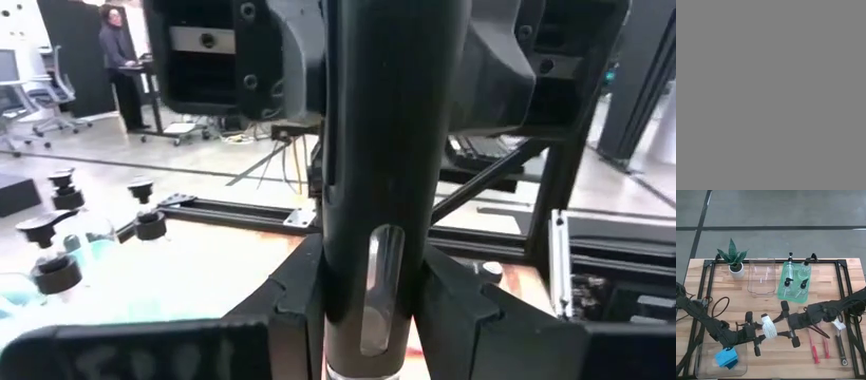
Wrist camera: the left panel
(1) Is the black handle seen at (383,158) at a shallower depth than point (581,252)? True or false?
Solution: True.
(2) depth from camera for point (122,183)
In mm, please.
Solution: 3029 millimeters.
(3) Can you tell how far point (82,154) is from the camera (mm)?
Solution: 3678 millimeters.
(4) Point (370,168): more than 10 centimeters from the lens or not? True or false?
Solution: False.
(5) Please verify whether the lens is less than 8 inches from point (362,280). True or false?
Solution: True.
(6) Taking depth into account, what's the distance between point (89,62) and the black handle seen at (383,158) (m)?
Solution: 4.882 meters.
